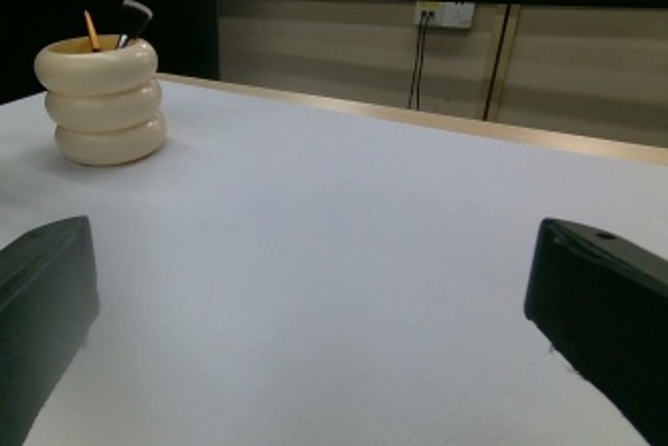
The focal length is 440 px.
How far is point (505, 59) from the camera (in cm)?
136.3
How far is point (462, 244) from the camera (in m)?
0.281
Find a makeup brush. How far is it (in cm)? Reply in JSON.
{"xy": [136, 17], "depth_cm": 39.2}
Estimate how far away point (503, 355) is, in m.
0.206
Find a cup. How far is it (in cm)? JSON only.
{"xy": [102, 96], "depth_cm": 36.3}
